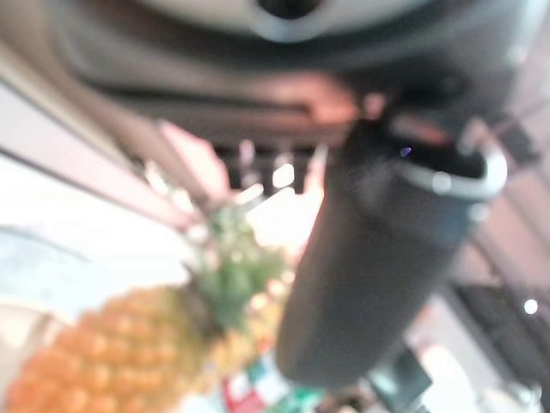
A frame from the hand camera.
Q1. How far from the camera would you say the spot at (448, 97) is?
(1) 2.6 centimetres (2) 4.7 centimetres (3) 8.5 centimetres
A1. (2)

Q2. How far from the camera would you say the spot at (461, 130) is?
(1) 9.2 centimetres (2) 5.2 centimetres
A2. (2)

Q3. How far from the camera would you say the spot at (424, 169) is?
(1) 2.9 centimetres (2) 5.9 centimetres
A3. (2)

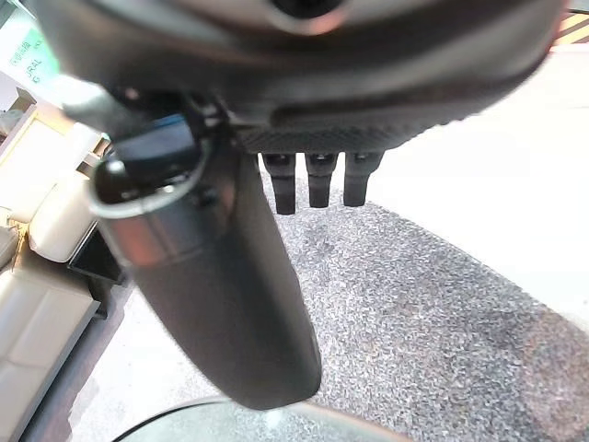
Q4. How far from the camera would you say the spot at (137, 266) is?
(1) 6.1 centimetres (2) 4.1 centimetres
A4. (1)

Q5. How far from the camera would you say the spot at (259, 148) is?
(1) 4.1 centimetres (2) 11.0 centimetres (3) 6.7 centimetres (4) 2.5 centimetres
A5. (3)

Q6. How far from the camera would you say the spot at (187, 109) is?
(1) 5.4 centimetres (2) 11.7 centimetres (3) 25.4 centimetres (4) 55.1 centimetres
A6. (1)

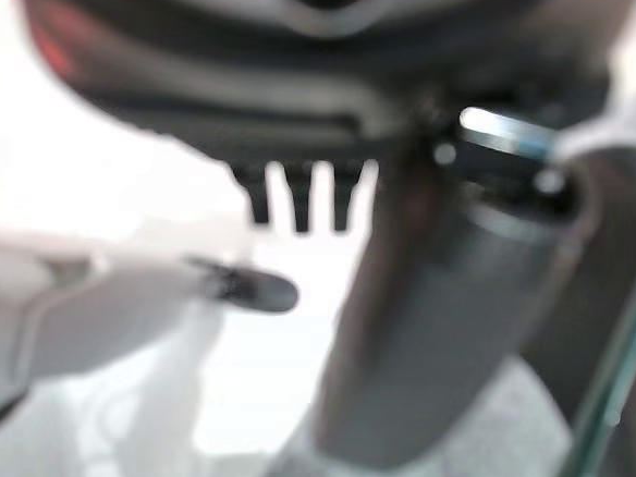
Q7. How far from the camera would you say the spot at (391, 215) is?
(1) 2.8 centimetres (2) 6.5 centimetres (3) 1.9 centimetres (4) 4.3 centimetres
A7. (2)

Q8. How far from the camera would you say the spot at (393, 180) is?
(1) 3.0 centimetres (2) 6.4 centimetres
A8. (2)

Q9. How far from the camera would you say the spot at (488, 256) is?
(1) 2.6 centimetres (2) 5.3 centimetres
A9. (2)

